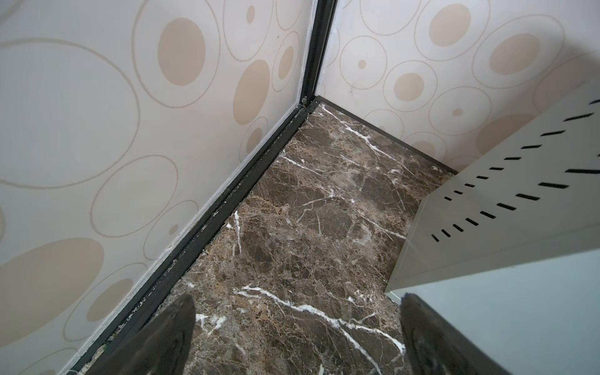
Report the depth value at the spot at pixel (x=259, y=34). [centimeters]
29.7
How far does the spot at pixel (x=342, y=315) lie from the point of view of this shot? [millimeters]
310
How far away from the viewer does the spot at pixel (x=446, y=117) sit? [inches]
17.8
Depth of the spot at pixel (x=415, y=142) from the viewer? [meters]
0.525
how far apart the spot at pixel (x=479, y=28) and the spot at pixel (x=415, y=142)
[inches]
9.1
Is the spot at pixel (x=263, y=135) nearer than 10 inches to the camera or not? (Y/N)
N
